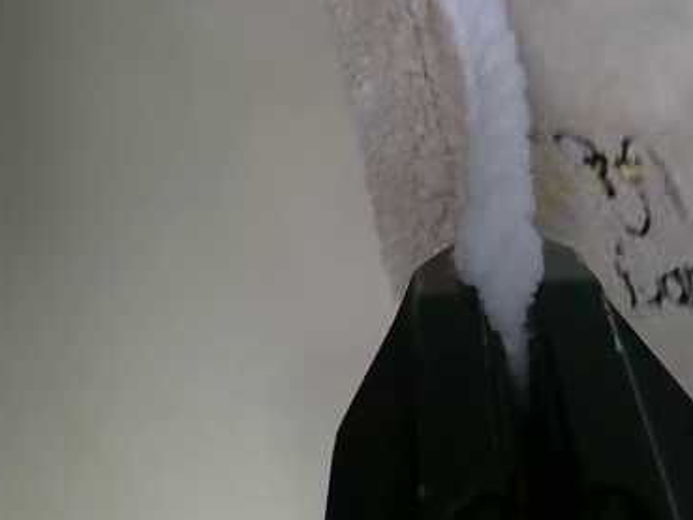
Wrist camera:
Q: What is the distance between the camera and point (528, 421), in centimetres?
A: It's roughly 7 cm from the lens.
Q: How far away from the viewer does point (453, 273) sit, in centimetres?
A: About 8 cm.
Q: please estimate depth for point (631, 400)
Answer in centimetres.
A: It's 6 cm away.
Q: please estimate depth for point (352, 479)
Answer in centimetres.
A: 6 cm, roughly.
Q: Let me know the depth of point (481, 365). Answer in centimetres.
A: 7 cm from the camera.
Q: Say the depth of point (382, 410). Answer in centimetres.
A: The camera is 7 cm from point (382, 410).
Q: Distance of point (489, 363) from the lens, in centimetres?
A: Close to 7 cm.
